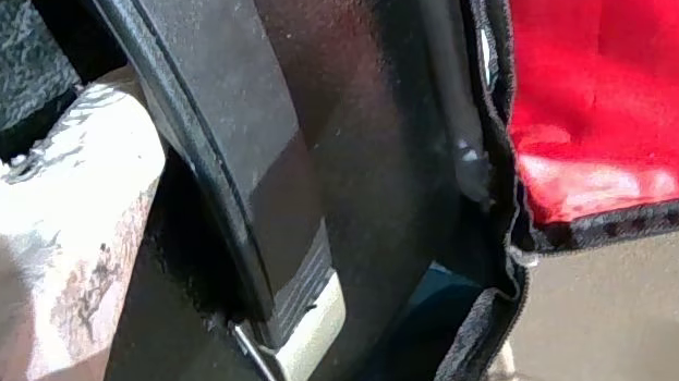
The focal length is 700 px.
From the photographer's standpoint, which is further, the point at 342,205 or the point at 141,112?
the point at 342,205

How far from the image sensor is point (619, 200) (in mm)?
239

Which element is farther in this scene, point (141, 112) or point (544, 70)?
point (544, 70)

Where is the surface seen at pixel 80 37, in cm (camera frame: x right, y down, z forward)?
(-4.2, -2.5, 11.5)

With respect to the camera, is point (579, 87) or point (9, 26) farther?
point (579, 87)

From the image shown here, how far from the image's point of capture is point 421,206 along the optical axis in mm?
230

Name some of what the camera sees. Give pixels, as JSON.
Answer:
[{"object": "black case", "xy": [287, 51]}]

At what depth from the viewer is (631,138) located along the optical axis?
0.234 metres

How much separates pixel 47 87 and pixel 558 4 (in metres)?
0.160

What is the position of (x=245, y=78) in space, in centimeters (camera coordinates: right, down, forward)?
(-1.6, -2.0, 12.4)

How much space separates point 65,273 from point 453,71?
15.8 centimetres

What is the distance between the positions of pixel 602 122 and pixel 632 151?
0.048ft

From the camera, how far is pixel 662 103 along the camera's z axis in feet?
0.739

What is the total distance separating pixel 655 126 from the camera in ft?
0.753

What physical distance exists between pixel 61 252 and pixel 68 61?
0.154 ft

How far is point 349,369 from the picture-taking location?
0.711 feet

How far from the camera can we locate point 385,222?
214 mm

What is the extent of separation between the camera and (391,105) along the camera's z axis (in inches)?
7.95
